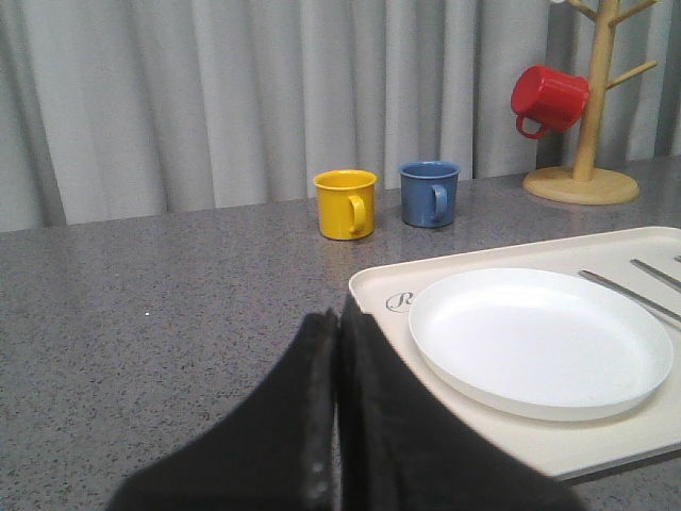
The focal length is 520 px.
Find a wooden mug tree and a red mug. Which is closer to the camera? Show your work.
Wooden mug tree: at (582, 183), depth: about 76.0 cm
Red mug: at (549, 96), depth: about 68.1 cm
Comparison: 68.1 < 76.0
Closer to the camera: red mug
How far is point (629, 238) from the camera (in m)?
0.59
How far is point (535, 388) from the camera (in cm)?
36.3
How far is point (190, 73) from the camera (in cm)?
71.3
